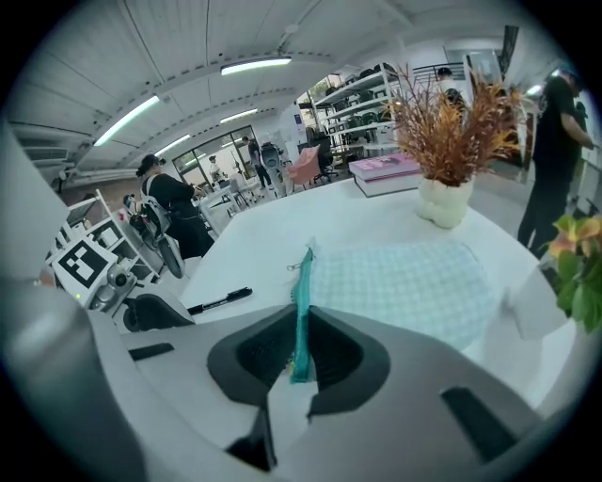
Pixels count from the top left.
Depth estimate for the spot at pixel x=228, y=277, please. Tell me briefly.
Estimated at 0.27 m.

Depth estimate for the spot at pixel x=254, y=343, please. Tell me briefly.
Estimated at 0.06 m.

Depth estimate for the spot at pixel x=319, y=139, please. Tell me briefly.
Estimated at 2.74 m.

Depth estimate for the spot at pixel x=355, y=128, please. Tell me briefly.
Estimated at 2.20 m.

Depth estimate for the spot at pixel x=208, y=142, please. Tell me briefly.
Estimated at 3.68 m.

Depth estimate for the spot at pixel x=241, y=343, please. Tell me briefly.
Estimated at 0.06 m.

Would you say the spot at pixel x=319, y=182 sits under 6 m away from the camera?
Yes.

